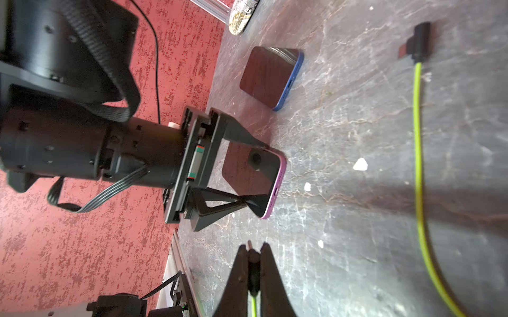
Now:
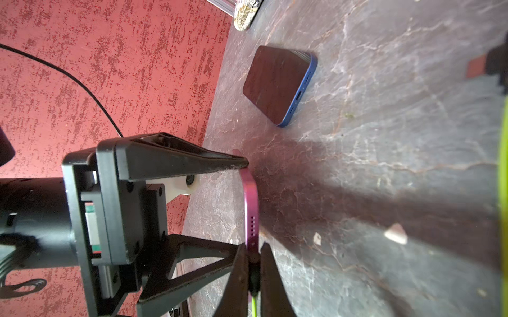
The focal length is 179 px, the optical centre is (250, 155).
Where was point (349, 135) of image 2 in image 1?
[329, 107]
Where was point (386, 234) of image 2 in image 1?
[354, 167]
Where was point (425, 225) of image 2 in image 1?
[377, 154]
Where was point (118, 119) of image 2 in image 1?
hidden
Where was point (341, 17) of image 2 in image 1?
[321, 21]
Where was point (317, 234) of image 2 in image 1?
[307, 183]
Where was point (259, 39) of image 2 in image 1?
[253, 41]
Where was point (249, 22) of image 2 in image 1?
[243, 27]
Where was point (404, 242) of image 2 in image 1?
[365, 168]
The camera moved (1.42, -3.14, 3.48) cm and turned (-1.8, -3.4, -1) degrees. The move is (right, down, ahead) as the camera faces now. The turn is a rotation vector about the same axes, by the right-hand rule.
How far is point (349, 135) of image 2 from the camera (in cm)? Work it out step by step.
Match in image 1: (329, 107)
Lens distortion: small
Corrected for the turn = (329, 107) rotated by (1.8, 3.4, 1) degrees = (344, 101)
Parallax in y = 101 - 135 = -34 px
Pixels from centre = 101 - 155 = -54 px
Depth = (focal length × move down - pixels from centre × move ahead) / parallax = (179 × (-3.14) - (-54) × 3.48) / (-34) = (-562.06 - (-187.92)) / (-34) = -374.14 / (-34) = 11.0 cm
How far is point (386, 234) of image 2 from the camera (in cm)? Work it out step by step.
Match in image 1: (354, 167)
Lens distortion: small
Corrected for the turn = (354, 167) rotated by (1.8, 3.4, 1) degrees = (368, 164)
Parallax in y = 164 - 234 = -70 px
Pixels from centre = 164 - 155 = 9 px
Depth = (focal length × move down - pixels from centre × move ahead) / parallax = (179 × (-3.14) - 9 × 3.48) / (-70) = (-562.06 - 31.32) / (-70) = -593.38 / (-70) = 8.5 cm
